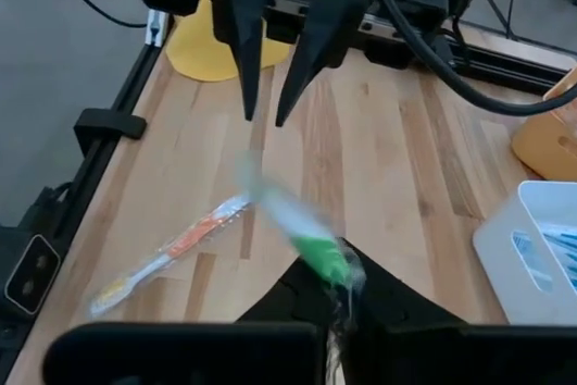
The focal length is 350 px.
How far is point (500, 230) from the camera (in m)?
0.341
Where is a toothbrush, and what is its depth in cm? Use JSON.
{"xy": [117, 290], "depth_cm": 26.7}
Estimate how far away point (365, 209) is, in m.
0.373
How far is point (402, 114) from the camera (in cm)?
48.5
